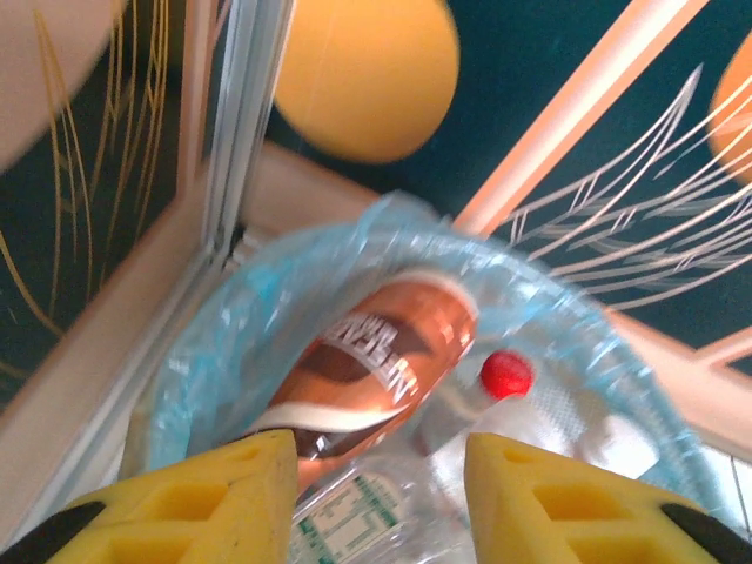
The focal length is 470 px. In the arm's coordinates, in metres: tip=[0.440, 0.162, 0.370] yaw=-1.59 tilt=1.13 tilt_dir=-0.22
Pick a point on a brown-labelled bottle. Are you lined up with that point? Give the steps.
Brown-labelled bottle: at (367, 373)
Spot straight below the gripper: (279, 522)
Error right in the picture ≈ 0.029 m
Error up in the picture ≈ 0.059 m
Picture right, in the arm's axes = (cos(yaw), sin(yaw)) = (cos(-1.59), sin(-1.59)) = (-0.019, -1.000)
Picture up, in the arm's axes = (-sin(yaw), cos(yaw)) = (1.000, -0.019)
Move = error right × picture right + error up × picture up = 0.029 × (-0.019, -1.000) + 0.059 × (1.000, -0.019) = (0.058, -0.030) m
New position = tip + move = (0.440, 0.162) + (0.058, -0.030) = (0.498, 0.132) m
Length of the move = √(0.058² + (-0.030)²) = 0.065 m
Lined up (within 0.02 m)? 0.065 ≥ 0.02, so no
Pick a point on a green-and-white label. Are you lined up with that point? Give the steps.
Green-and-white label: at (361, 511)
Spot straight below the gripper: (279, 522)
Error right in the picture ≈ 0.029 m
Error up in the picture ≈ 0.006 m
Picture right, in the arm's axes = (cos(yaw), sin(yaw)) = (cos(-1.59), sin(-1.59)) = (-0.019, -1.000)
Picture up, in the arm's axes = (-sin(yaw), cos(yaw)) = (1.000, -0.019)
Move = error right × picture right + error up × picture up = 0.029 × (-0.019, -1.000) + 0.006 × (1.000, -0.019) = (0.005, -0.029) m
New position = tip + move = (0.440, 0.162) + (0.005, -0.029) = (0.445, 0.133) m
Length of the move = √(0.005² + (-0.029)²) = 0.029 m
Lined up (within 0.02 m)? 0.029 ≥ 0.02, so no
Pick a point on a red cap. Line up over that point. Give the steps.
Red cap: at (508, 375)
Spot straight below the gripper: (279, 522)
Error right in the picture ≈ 0.129 m
Error up in the picture ≈ 0.089 m
Picture right, in the arm's axes = (cos(yaw), sin(yaw)) = (cos(-1.59), sin(-1.59)) = (-0.019, -1.000)
Picture up, in the arm's axes = (-sin(yaw), cos(yaw)) = (1.000, -0.019)
Move = error right × picture right + error up × picture up = 0.129 × (-0.019, -1.000) + 0.089 × (1.000, -0.019) = (0.087, -0.131) m
New position = tip + move = (0.440, 0.162) + (0.087, -0.131) = (0.527, 0.031) m
Length of the move = √(0.087² + (-0.131)²) = 0.157 m
Lined up already (within 0.02 m)? 0.157 ≥ 0.02, so no
